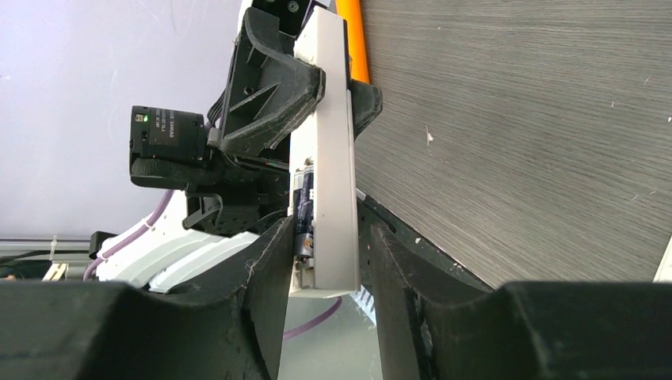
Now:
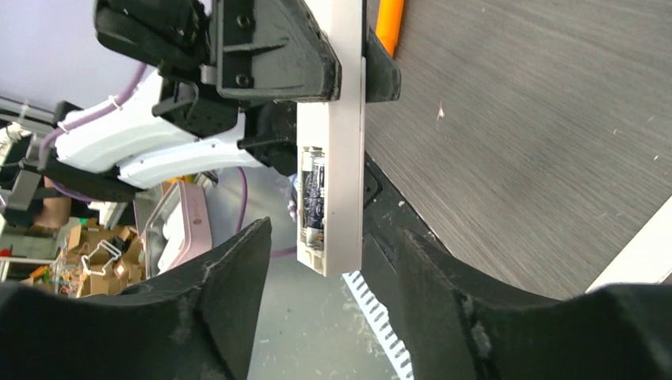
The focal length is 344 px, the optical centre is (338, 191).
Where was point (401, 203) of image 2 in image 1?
[417, 239]
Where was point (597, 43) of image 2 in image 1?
[560, 23]
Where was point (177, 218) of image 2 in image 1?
hidden
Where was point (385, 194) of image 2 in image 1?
[399, 234]
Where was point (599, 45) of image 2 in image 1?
[562, 24]
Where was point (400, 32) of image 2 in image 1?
[369, 74]
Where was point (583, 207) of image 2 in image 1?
[609, 195]
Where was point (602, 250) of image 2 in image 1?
[649, 238]
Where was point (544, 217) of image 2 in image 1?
[569, 217]
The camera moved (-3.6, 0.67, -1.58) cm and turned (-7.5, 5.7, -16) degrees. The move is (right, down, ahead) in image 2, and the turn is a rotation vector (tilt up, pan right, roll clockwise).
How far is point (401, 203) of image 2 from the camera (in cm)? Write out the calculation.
Same point in image 1: (417, 239)
Lens distortion: small
Corrected for the turn = (417, 239) rotated by (7.5, -5.7, 16) degrees = (372, 208)
Disparity in x = 372 - 401 = -29 px
Pixels from centre = 372 - 338 = 34 px
Depth = (focal length · move right - pixels from centre · move ahead) / disparity = (344 · (-3.6) - 34 · (-1.58)) / (-29) = (-1238.4 - (-53.72)) / (-29) = -1184.68 / (-29) = 40.9 cm
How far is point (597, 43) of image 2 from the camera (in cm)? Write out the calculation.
Same point in image 1: (560, 23)
Lens distortion: small
Corrected for the turn = (560, 23) rotated by (7.5, -5.7, 16) degrees = (569, 42)
Disparity in x = 569 - 597 = -28 px
Pixels from centre = 569 - 338 = 231 px
Depth = (focal length · move right - pixels from centre · move ahead) / disparity = (344 · (-3.6) - 231 · (-1.58)) / (-28) = (-1238.4 - (-364.98)) / (-28) = -873.42 / (-28) = 31.2 cm
